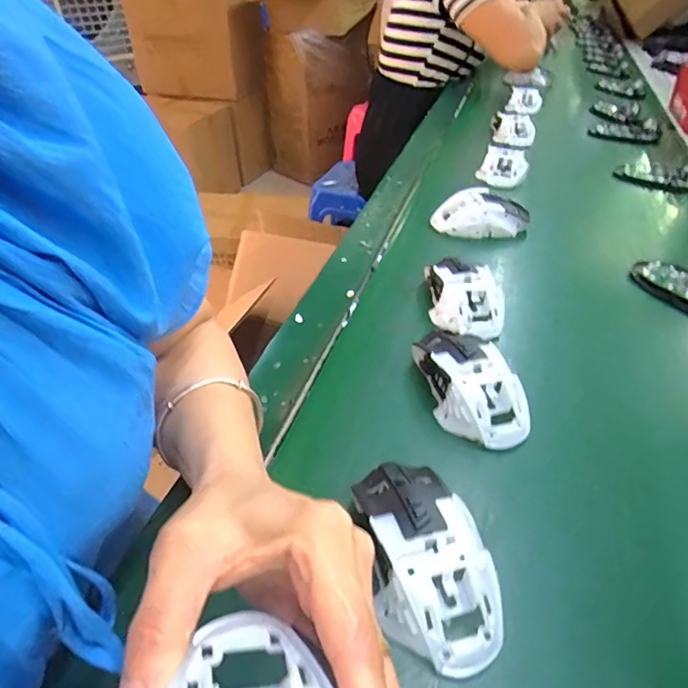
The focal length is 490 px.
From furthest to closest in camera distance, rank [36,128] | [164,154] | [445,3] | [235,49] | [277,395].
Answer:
[235,49], [445,3], [277,395], [164,154], [36,128]

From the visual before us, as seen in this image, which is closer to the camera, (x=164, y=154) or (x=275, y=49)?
(x=164, y=154)

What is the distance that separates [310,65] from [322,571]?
2114 millimetres

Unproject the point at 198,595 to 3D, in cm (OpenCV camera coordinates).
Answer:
(-4.9, 8.5, 16.6)

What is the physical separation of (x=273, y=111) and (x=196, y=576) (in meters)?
2.269

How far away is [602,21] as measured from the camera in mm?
1458

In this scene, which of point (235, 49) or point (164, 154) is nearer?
point (164, 154)

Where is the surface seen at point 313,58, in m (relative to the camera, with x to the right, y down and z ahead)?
(-0.118, -1.102, 1.908)

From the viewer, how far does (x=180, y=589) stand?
0.163 m

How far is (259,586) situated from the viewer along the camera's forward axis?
0.207 metres

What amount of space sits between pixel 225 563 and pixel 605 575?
2.019 ft

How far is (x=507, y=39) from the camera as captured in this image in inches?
40.18

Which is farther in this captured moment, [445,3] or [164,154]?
[445,3]

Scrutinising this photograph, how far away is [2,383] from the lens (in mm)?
180

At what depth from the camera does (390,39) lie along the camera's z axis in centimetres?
110.2

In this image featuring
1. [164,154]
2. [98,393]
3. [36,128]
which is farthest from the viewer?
[164,154]

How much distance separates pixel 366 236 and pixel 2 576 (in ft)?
1.553

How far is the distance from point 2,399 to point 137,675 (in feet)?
0.348

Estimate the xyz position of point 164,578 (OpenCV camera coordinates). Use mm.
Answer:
(-60, 78, 164)

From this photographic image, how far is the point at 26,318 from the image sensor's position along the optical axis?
0.190 metres

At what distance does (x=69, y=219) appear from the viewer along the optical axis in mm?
206

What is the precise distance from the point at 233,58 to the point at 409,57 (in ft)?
3.825

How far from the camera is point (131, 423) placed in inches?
9.27
